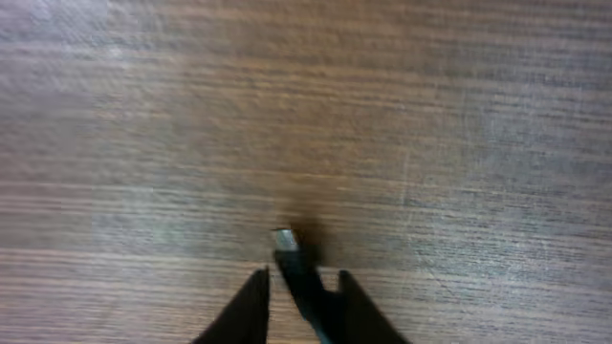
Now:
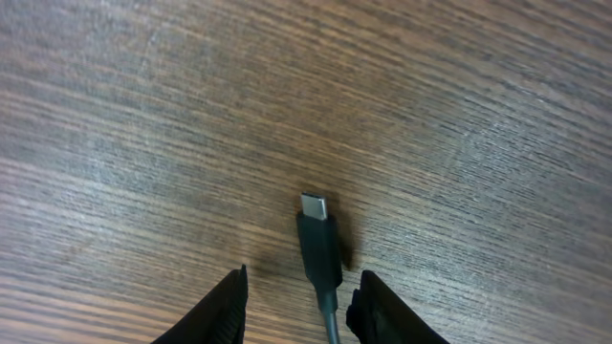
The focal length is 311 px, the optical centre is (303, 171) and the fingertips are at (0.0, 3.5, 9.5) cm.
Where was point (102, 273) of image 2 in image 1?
[133, 330]
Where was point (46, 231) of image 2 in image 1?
[78, 303]
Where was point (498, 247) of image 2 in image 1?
[485, 234]
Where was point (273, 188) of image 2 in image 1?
[254, 226]
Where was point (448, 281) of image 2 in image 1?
[446, 275]
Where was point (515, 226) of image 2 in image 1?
[495, 211]
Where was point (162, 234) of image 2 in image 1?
[173, 286]
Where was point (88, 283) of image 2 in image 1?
[123, 340]
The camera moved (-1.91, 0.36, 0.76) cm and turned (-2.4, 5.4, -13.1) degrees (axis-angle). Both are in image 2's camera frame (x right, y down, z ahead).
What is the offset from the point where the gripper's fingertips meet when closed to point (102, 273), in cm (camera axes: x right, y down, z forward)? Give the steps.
Same point in image 1: (133, 330)
Lens distortion: small
Without the rotation = (133, 330) rotated by (2.4, -5.4, 13.1) degrees = (64, 276)
Shift in x = 64 - 102 = -38 px
Pixels from centre = 64 - 303 = -239 px
Depth = (focal length * move right - pixels from centre * move ahead) / shift = (311 * (-1.91) - (-239) * 0.76) / (-38) = (-594.01 - (-181.64)) / (-38) = -412.37 / (-38) = 10.9 cm
Right of the camera = (x - centre x) * depth / focal length = (102 - 303) * 10.9 / 311 = -7.0 cm
Down from the camera = (y - centre y) * depth / focal length = (273 - 171) * 10.9 / 311 = 3.6 cm
Offset = (right, down, depth) - fingertips = (-7.0, 3.6, 10.9) - (0.0, 3.5, 9.5) = (-7.0, 0.1, 1.4) cm
Between the fingers? no
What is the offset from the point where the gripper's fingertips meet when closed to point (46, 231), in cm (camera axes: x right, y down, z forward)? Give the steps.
Same point in image 1: (78, 303)
Lens distortion: small
Without the rotation = (78, 303) rotated by (2.4, -5.4, 13.1) degrees = (9, 237)
Shift in x = 9 - 46 = -37 px
Pixels from centre = 9 - 303 = -294 px
Depth = (focal length * move right - pixels from centre * move ahead) / shift = (311 * (-1.91) - (-294) * 0.76) / (-37) = (-594.01 - (-223.44)) / (-37) = -370.57 / (-37) = 10.0 cm
Right of the camera ≈ -8.4 cm
Down from the camera ≈ 2.0 cm
Offset = (right, down, depth) - fingertips = (-8.4, 2.0, 10.0) - (0.0, 3.5, 9.5) = (-8.4, -1.5, 0.5) cm
Between the fingers? no
